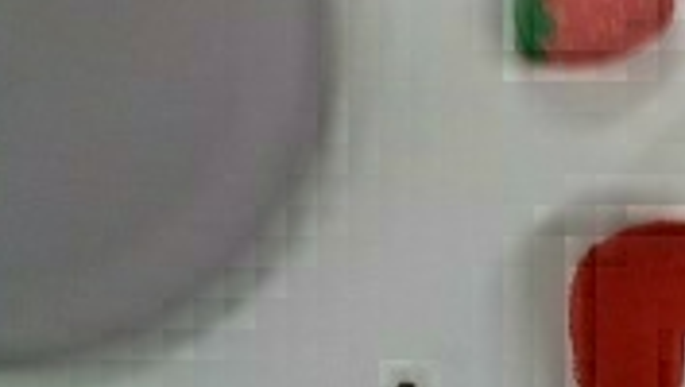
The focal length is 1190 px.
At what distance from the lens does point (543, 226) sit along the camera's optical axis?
40.1 centimetres

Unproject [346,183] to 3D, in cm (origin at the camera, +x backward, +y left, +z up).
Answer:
(-40.9, -0.1, 0.3)

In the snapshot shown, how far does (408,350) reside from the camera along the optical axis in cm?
40.7

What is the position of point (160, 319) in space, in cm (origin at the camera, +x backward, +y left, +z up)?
(-41.5, 6.1, -4.3)

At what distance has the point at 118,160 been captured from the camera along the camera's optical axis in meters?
0.396

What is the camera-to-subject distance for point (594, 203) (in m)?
0.400

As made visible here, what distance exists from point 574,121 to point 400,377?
106mm

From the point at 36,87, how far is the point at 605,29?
18.7cm

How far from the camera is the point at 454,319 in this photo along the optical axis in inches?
15.95

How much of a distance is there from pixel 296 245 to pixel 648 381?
0.127 metres

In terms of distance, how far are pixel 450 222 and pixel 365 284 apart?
0.036 meters

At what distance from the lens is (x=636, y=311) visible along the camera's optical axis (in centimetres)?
38.2

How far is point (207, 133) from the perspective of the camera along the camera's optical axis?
0.398m

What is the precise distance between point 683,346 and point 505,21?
0.409 feet

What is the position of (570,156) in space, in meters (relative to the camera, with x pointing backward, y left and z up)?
(-0.402, -0.078, 0.013)

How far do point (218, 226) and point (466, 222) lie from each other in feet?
0.273

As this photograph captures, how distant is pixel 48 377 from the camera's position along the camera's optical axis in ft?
1.372

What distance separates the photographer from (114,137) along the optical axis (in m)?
0.395
